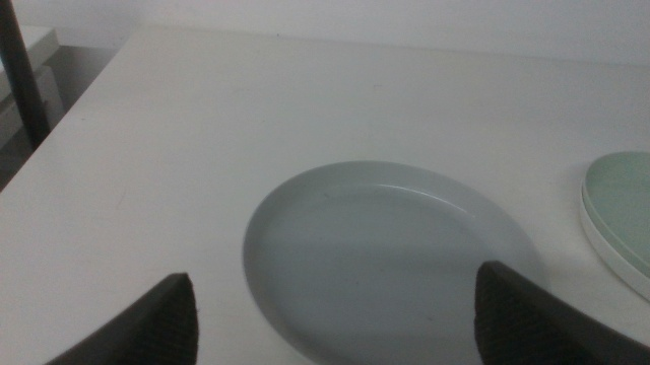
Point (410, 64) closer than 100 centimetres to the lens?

yep

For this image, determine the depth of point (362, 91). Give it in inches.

The depth is 19.4 inches.

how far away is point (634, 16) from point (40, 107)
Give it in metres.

My estimate is 0.670 metres.

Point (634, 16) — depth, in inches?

It's about 22.6 inches away.

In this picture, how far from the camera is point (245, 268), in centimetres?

It's 26.9 centimetres away.

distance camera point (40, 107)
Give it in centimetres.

About 40.1 centimetres.

